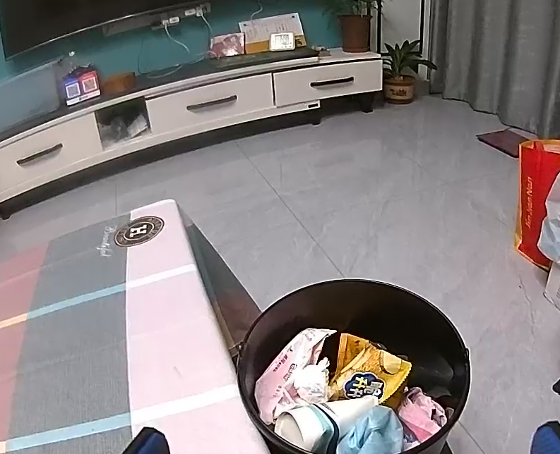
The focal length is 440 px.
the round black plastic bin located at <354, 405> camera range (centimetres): 37
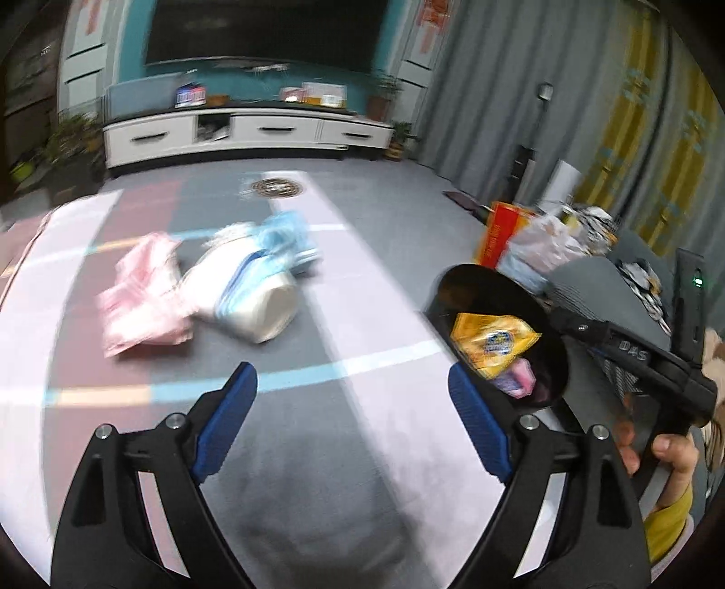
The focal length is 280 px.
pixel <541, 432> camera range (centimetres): 6
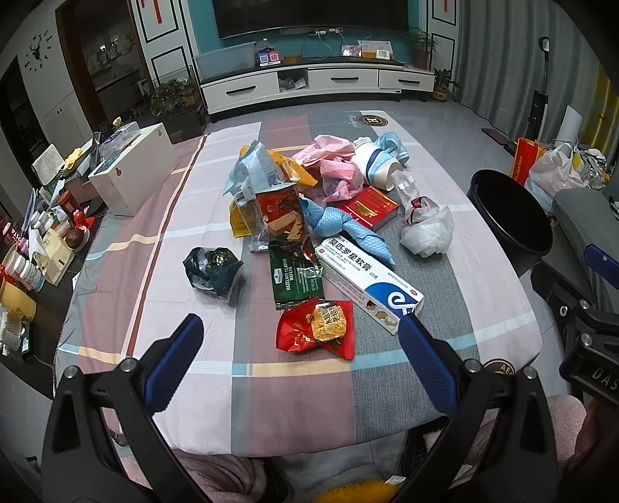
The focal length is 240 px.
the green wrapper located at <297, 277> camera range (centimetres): 26
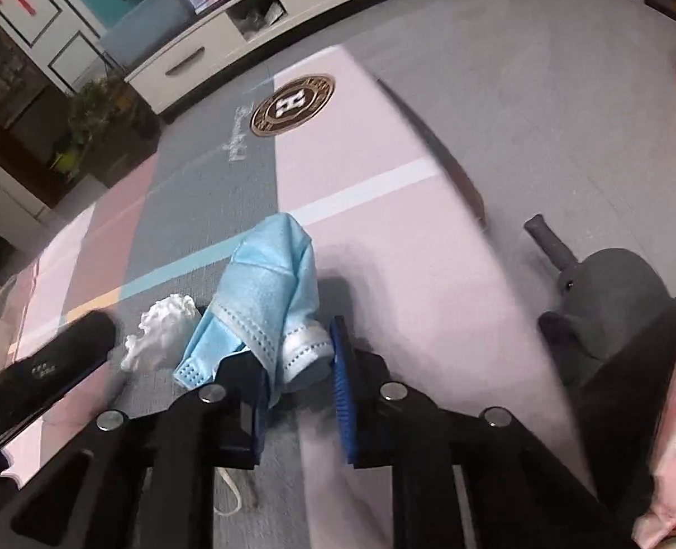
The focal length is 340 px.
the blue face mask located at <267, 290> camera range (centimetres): 11
